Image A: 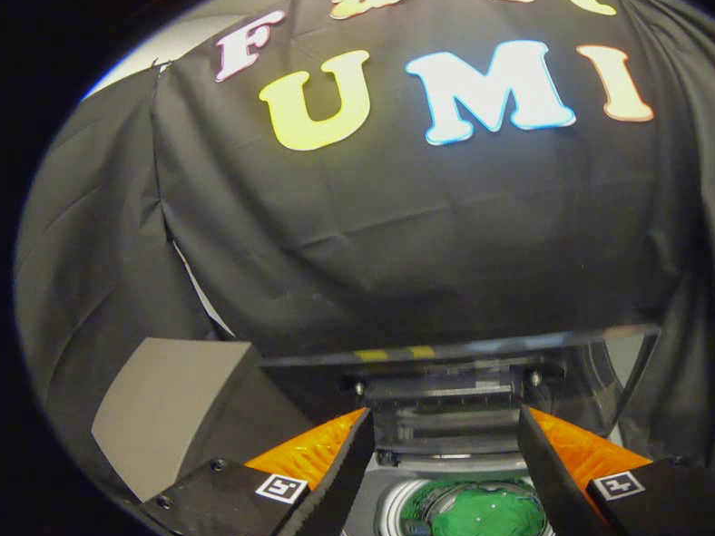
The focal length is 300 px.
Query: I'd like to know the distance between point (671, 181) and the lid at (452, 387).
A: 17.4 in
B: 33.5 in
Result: B
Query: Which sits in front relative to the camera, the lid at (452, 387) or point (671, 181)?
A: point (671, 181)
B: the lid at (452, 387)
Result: B
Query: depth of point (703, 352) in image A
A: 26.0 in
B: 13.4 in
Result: B
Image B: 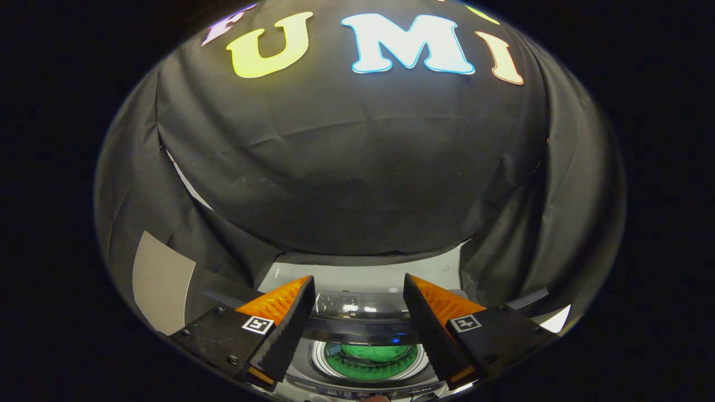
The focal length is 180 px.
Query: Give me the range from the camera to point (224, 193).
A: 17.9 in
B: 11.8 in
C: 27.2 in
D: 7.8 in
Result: C
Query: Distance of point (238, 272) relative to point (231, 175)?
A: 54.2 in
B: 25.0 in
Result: B
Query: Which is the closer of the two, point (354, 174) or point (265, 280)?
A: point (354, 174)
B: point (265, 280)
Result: A
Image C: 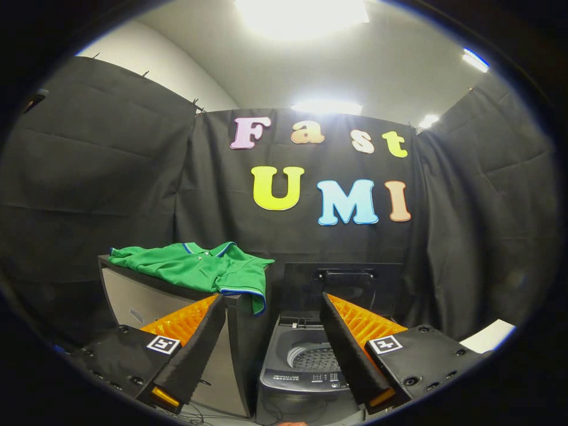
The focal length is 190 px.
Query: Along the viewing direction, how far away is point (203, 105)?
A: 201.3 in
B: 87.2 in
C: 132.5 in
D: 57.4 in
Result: D
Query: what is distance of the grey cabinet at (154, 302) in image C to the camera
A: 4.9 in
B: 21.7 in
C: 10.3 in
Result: C
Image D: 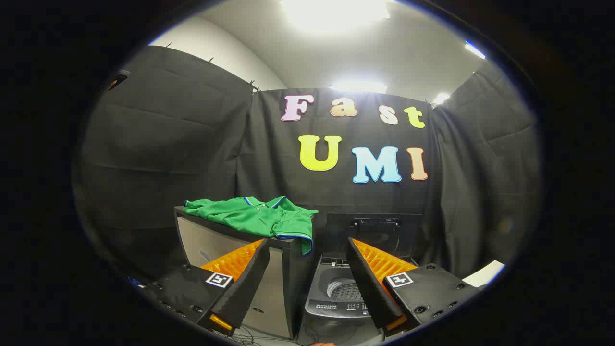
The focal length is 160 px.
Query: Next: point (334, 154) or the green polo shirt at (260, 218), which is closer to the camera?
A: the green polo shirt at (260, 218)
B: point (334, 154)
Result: A
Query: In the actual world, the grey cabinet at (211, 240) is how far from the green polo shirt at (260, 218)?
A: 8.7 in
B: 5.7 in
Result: B
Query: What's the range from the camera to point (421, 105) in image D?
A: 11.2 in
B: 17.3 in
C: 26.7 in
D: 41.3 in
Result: D
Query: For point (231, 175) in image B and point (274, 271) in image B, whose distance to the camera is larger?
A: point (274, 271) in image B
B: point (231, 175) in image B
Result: A
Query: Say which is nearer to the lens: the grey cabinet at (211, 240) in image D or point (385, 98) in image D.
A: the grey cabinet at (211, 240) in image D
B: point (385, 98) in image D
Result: A
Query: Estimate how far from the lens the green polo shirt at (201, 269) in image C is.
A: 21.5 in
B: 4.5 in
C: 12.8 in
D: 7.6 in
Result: C
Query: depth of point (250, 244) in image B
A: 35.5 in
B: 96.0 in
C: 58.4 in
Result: A
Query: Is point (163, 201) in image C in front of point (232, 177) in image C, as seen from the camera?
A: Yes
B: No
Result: A
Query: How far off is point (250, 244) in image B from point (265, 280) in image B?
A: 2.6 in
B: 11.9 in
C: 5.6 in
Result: B
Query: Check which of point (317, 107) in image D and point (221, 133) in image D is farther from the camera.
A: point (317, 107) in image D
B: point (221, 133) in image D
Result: A
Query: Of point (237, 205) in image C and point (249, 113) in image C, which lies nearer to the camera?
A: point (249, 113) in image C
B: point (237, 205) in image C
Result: B
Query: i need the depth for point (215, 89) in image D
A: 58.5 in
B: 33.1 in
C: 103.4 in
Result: B
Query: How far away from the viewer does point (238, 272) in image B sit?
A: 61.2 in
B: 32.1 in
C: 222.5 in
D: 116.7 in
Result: B
